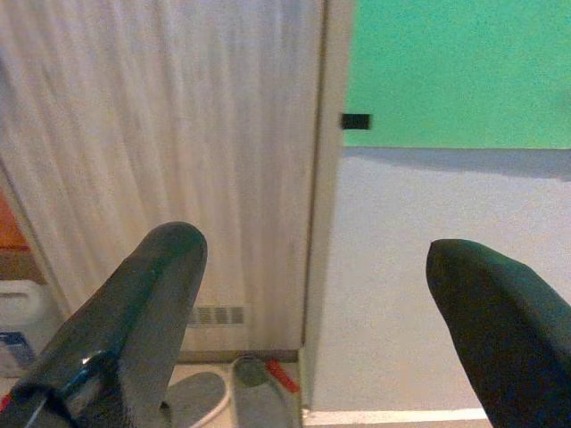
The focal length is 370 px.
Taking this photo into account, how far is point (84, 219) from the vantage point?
25.76 inches

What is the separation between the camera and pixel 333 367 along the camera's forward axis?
65.8 cm

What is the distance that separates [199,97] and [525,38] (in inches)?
15.88

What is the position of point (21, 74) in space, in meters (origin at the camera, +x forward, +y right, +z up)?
(0.513, -0.376, 0.196)

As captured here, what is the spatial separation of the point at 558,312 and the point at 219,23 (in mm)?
518

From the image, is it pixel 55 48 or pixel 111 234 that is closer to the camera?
pixel 55 48

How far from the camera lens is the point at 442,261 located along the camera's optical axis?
9.6cm

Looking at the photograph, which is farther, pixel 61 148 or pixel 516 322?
pixel 61 148

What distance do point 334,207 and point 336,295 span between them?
16.0cm

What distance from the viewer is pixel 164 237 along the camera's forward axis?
8.9cm

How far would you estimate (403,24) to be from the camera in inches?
13.08

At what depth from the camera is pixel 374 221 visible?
1.524ft

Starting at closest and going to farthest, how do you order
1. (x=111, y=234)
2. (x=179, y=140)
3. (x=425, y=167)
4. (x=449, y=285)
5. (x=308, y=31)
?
(x=449, y=285) → (x=425, y=167) → (x=308, y=31) → (x=179, y=140) → (x=111, y=234)

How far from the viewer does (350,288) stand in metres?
0.537

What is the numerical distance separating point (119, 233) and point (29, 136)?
0.209 meters

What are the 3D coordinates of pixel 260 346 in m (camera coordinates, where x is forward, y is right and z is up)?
(0.862, -0.065, -0.314)

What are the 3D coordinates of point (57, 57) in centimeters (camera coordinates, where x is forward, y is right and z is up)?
(50.1, -31.9, 21.6)

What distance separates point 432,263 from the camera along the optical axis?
102mm

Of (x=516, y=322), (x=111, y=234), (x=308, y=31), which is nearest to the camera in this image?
(x=516, y=322)

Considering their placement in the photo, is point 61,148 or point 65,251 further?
point 65,251

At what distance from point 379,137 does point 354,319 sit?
31.1 cm

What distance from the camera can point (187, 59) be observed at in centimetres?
50.6

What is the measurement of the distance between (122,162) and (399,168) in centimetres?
43.3
